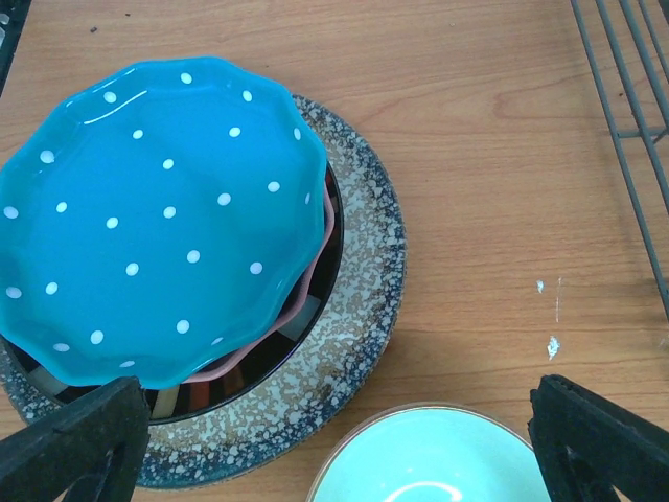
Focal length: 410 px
(1) The pink-red plate at pixel [330, 217] is where the blue dotted plate at pixel [158, 220] has to end up. Which way does it move, left or right?
Solution: right
(2) quick one: does the blue dotted plate at pixel [158, 220] move right or left to get to the larger grey speckled plate at pixel [361, 315]?
Solution: right
(3) The larger grey speckled plate at pixel [361, 315] won't move. To reach it, does the pink-red plate at pixel [330, 217] go up or down in the image?
Solution: down
